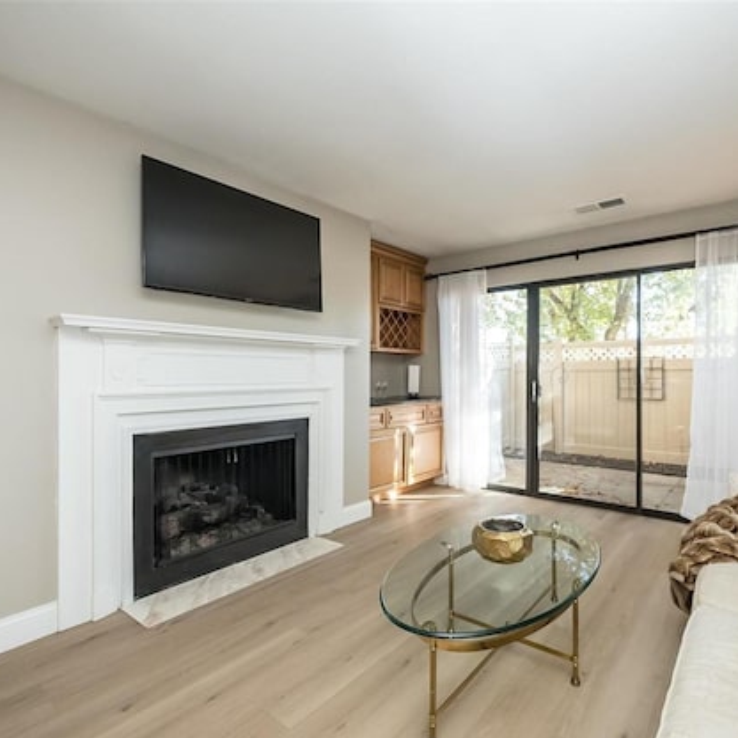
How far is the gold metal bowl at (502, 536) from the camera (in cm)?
198.9
